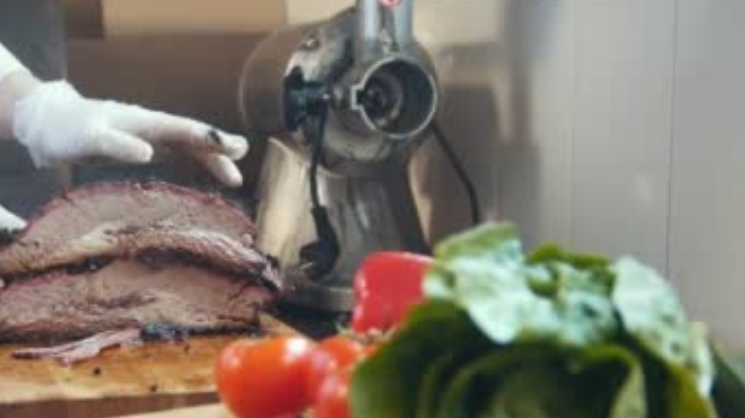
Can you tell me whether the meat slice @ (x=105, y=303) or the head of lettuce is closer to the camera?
head of lettuce
